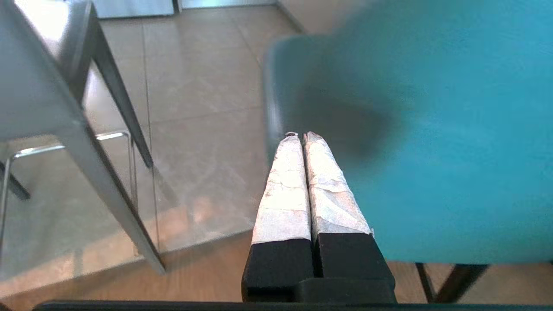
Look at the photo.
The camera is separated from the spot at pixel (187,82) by 1480 millimeters.
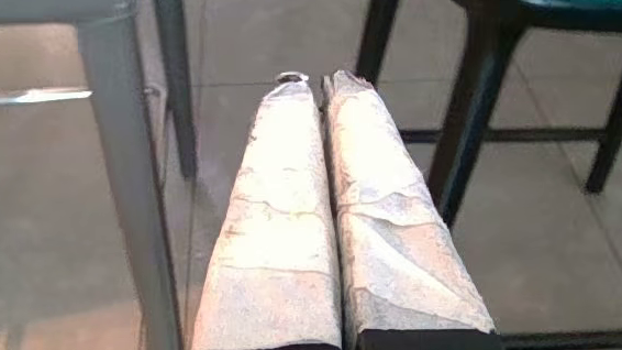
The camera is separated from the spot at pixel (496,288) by 1026 millimeters.
